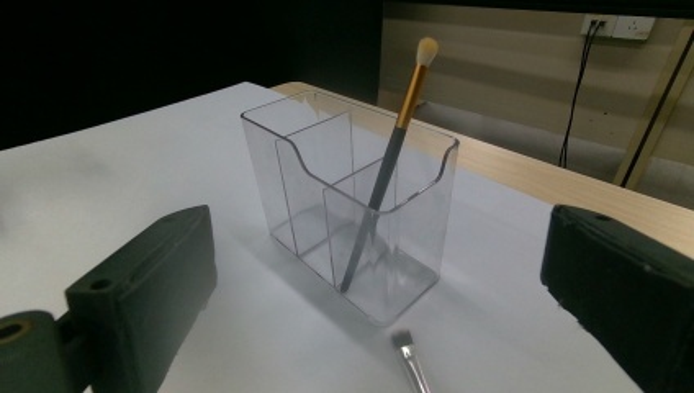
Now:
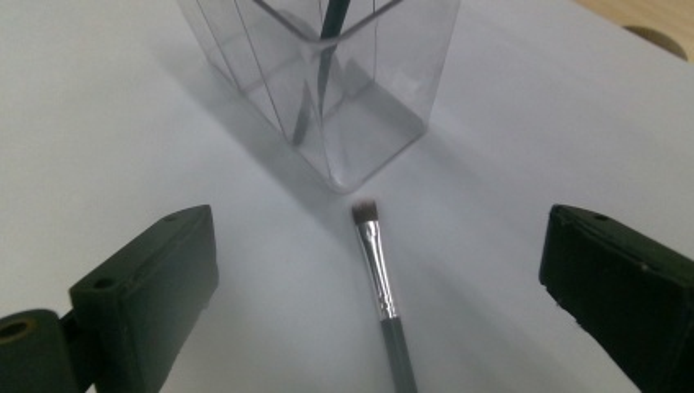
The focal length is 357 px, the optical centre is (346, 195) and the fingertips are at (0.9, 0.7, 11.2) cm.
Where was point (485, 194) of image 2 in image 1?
[492, 322]
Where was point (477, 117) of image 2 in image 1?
[474, 269]
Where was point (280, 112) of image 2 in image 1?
[334, 263]
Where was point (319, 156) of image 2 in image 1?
[363, 298]
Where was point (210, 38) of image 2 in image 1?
[283, 213]
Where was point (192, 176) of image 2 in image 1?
[258, 316]
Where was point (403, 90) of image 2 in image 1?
[418, 253]
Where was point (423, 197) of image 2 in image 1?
[445, 326]
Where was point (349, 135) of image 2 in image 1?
[385, 281]
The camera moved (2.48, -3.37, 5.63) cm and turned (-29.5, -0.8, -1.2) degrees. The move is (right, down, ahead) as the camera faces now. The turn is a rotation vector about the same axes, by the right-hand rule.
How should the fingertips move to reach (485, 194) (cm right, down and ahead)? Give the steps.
Same point in image 1: (492, 322)
Lens distortion: small
Without the rotation = (492, 322) rotated by (29.5, 0.8, 1.2) degrees = (490, 136)
Disparity in y = 136 − 194 = -58 px
Pixels from centre = 136 − 195 = -59 px
Depth = (focal length × move down − pixels from centre × move ahead) ÷ disparity = (357 × (-3.37) − (-59) × 5.63) ÷ (-58) = (-1203.09 − (-332.17)) ÷ (-58) = -870.92 ÷ (-58) = 15.0 cm
Right of the camera = (x − centre x) × depth ÷ focal length = (485 − 346) × 15.0 ÷ 357 = 5.8 cm
Down from the camera = (y − centre y) × depth ÷ focal length = (194 − 195) × 15.0 ÷ 357 = 0.0 cm
From the fingertips = (right, down, depth) − fingertips = (5.8, 0.0, 15.0) − (0.9, 0.7, 11.2) = (4.9, -0.7, 3.8) cm
Would closing now pinch that exact spot? no
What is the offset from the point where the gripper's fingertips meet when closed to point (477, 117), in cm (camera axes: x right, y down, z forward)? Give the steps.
Same point in image 1: (474, 269)
Lens distortion: small, but the parallax is too slight for a reliable depth
Depth by eye ≈ 17.5 cm
Right of the camera = (x − centre x) × depth ÷ focal length = (477 − 346) × 17.5 ÷ 357 = 6.4 cm
Down from the camera = (y − centre y) × depth ÷ focal length = (117 − 195) × 17.5 ÷ 357 = -3.8 cm
From the fingertips = (right, down, depth) − fingertips = (6.4, -3.8, 17.5) − (0.9, 0.7, 11.2) = (5.5, -4.5, 6.3) cm
Would closing now pinch that exact spot? no
